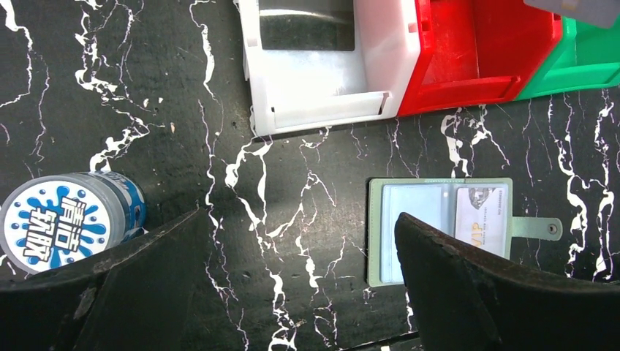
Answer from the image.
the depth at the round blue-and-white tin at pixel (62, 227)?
19.1 centimetres
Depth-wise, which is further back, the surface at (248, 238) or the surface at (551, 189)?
The surface at (551, 189)
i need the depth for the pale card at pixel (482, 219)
31.7 centimetres
